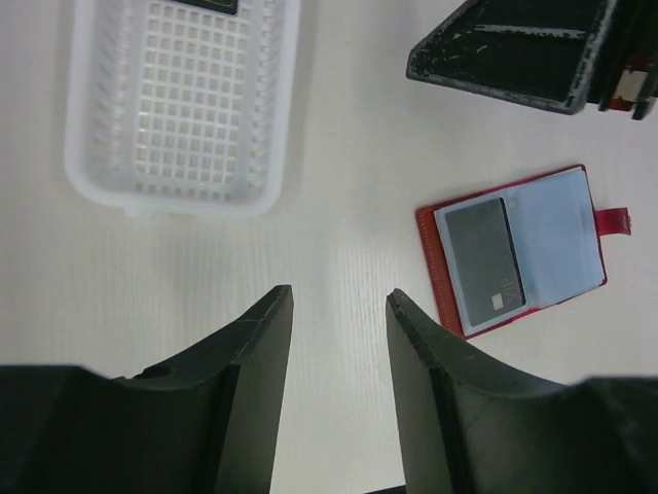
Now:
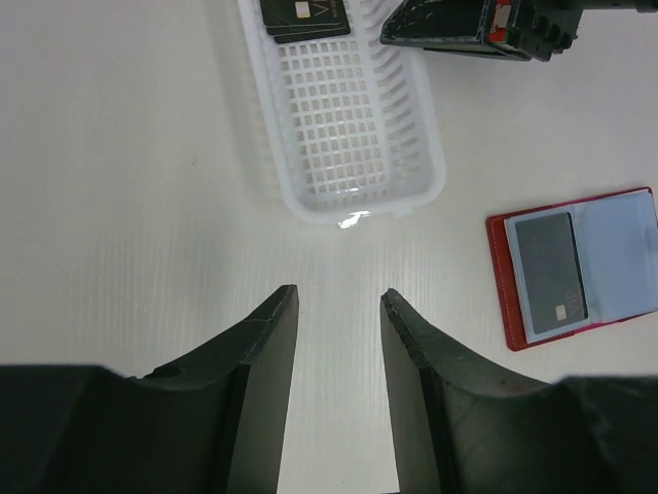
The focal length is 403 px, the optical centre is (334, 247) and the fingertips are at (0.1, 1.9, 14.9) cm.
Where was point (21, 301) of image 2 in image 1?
out of view
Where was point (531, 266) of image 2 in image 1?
[464, 256]
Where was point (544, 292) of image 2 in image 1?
[479, 282]
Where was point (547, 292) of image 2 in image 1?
[482, 282]
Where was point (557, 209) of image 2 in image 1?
[489, 195]
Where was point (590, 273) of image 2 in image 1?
[526, 258]
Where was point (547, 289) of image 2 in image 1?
[482, 279]
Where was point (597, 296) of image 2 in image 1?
[534, 281]
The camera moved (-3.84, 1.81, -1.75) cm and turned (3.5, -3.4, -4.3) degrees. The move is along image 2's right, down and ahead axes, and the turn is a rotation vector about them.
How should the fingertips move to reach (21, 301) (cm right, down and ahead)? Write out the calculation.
Match in image 1: out of view, so can't triangulate
Depth by eye ≈ 23.4 cm
Right of the camera ≈ -18.5 cm
Down from the camera ≈ 3.1 cm
Offset = (right, down, depth) - fingertips = (-18.5, 3.1, 23.4) - (0.1, 1.9, 14.9) = (-18.6, 1.2, 8.5) cm
Would the fingertips close on that exact spot? no
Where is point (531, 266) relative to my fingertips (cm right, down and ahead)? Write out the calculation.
Match in image 1: (464, 256)
Lens distortion: small
Without the rotation = (464, 256) rotated by (-3.5, 3.4, 4.3) degrees = (490, 292)
Parallax in x = 490 - 531 = -41 px
Pixels from centre = 490 - 334 = 156 px
Depth = (focal length × move right - pixels from centre × move ahead) / parallax = (403 × (-3.84) - 156 × (-1.75)) / (-41) = (-1547.52 - (-273)) / (-41) = -1274.52 / (-41) = 31.1 cm
Right of the camera ≈ 15.4 cm
Down from the camera ≈ 1.4 cm
Offset = (right, down, depth) - fingertips = (15.4, 1.4, 31.1) - (0.1, 1.9, 14.9) = (15.3, -0.5, 16.2) cm
Would the fingertips close on that exact spot? no
